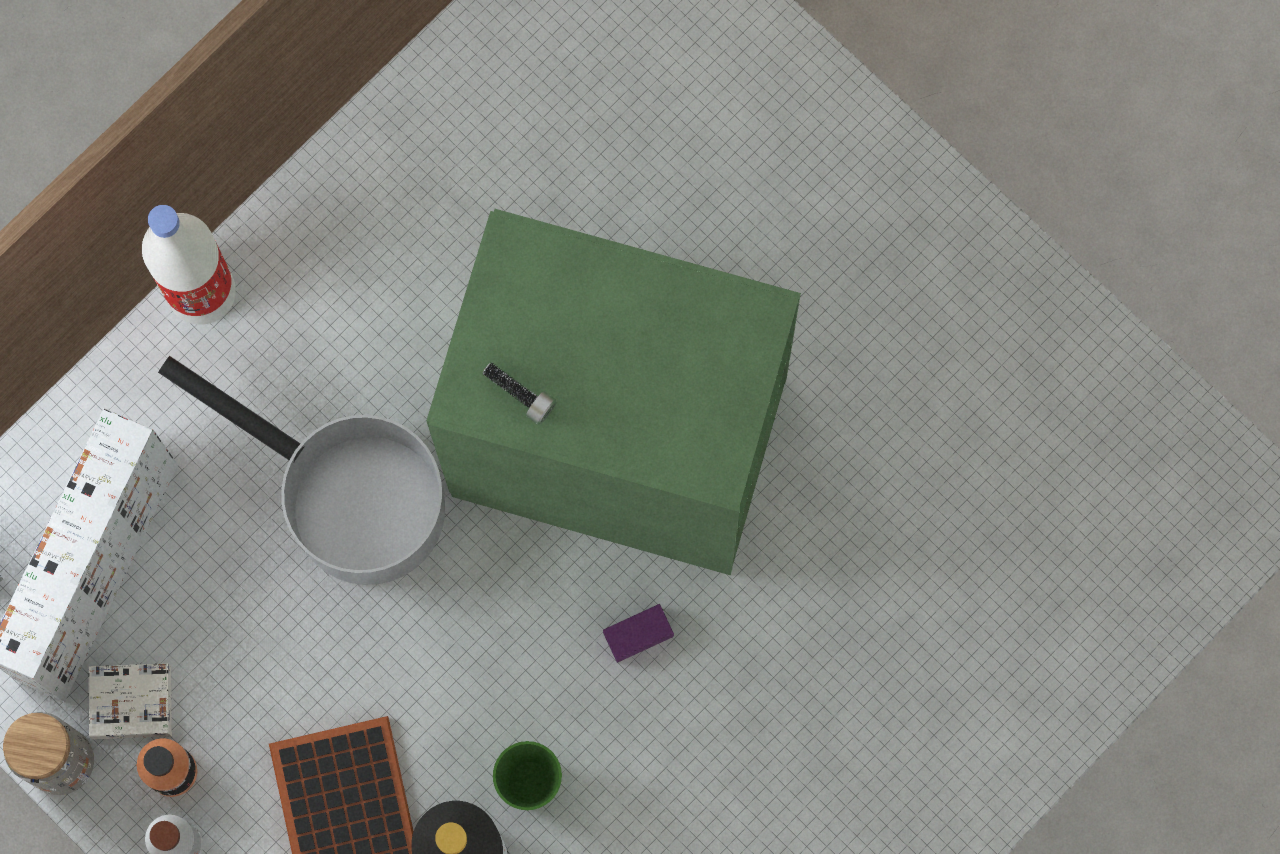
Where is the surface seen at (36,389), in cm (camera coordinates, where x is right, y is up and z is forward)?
(-71.8, 4.5, 412.1)

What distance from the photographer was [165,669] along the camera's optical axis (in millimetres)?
3689

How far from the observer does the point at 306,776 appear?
3675mm

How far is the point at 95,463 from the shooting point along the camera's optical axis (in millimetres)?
3570

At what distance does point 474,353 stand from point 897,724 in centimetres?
66.1

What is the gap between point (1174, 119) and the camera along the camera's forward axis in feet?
14.662

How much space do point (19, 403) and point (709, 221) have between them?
887 millimetres

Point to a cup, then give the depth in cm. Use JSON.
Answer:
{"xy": [527, 775], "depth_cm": 368.7}

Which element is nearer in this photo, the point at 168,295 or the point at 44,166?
the point at 168,295

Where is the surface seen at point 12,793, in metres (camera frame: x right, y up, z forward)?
(-0.779, -0.455, 4.301)

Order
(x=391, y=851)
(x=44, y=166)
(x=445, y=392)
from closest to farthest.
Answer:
(x=445, y=392)
(x=391, y=851)
(x=44, y=166)

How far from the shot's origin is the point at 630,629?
369.4 cm

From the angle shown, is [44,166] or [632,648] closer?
[632,648]

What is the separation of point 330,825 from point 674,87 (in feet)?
2.940

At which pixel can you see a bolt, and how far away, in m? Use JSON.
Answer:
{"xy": [521, 394], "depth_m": 3.361}

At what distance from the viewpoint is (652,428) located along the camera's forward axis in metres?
3.376

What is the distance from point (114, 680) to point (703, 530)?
2.192 feet

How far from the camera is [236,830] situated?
368.1 cm

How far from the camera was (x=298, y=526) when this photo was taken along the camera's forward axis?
3.743 meters
